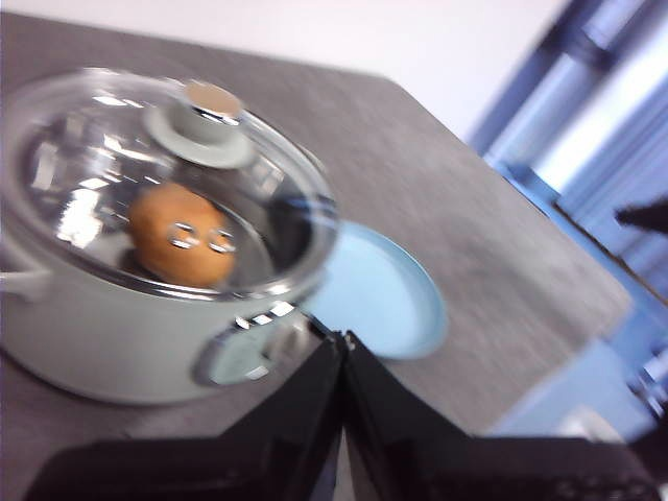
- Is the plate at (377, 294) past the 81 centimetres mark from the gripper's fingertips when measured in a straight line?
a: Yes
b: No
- b
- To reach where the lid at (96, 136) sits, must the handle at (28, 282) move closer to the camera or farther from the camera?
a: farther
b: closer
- a
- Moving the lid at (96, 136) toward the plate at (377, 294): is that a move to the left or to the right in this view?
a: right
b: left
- a
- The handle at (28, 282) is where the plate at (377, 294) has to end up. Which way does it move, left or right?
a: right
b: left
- b
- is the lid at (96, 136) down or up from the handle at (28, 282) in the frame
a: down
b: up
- b
